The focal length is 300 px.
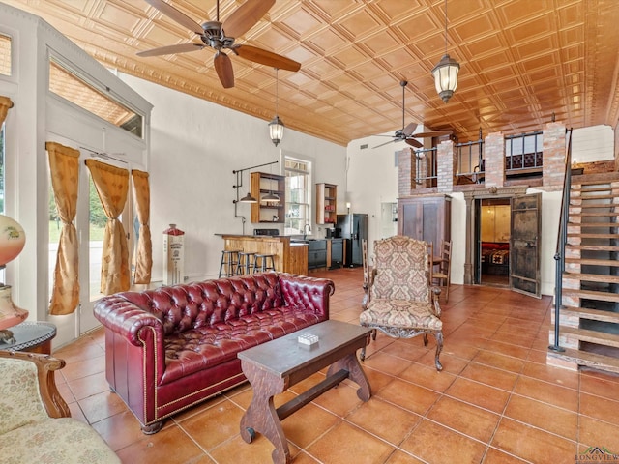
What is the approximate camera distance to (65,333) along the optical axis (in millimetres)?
3475

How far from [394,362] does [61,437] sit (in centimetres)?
267

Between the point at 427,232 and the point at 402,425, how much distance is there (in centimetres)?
572

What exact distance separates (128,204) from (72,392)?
3.05 m

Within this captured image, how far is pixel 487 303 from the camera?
5.38 meters

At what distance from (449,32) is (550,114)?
4.79 meters

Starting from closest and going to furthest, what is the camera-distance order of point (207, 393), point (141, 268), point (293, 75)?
point (207, 393)
point (141, 268)
point (293, 75)

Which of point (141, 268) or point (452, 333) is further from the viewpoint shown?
point (141, 268)

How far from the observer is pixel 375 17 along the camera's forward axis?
171 inches

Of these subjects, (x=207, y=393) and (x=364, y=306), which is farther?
(x=364, y=306)

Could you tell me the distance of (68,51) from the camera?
3475mm

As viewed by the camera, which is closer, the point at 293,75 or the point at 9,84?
the point at 9,84

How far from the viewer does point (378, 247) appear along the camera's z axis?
12.7ft

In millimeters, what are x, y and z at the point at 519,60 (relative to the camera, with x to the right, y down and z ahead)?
(3655, -2983, 5285)

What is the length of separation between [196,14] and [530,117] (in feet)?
26.3

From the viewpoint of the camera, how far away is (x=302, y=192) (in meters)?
9.14

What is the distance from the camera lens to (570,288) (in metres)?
3.67

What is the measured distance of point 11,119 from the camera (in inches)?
115

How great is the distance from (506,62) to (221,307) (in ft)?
20.3

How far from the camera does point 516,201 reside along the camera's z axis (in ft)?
20.7

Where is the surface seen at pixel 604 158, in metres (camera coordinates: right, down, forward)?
(7.68, -1.92, 7.91)

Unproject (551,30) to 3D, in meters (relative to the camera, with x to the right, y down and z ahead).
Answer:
(3.59, -2.99, 4.51)

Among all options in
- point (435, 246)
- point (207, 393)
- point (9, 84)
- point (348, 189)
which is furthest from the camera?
point (348, 189)
